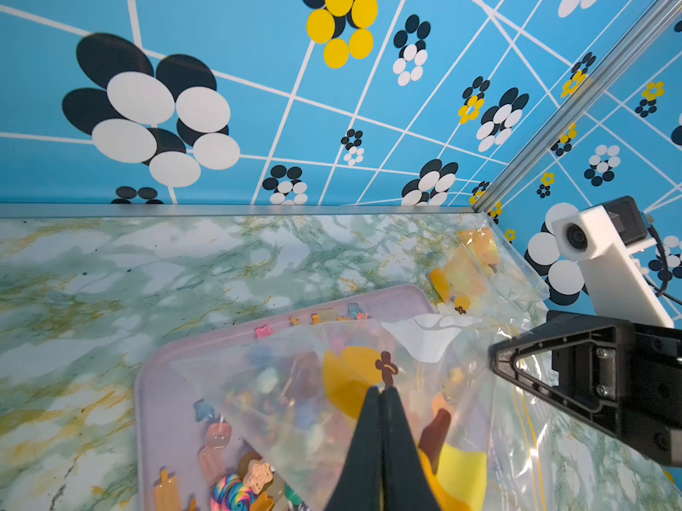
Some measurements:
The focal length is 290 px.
camera range to the point at (302, 446) (cm): 23.1
depth at the point at (263, 81) (cm): 35.1
Euclidean the point at (608, 171)–the point at (230, 483) (cm): 80.9
depth reading for the point at (216, 452) (cm): 28.9
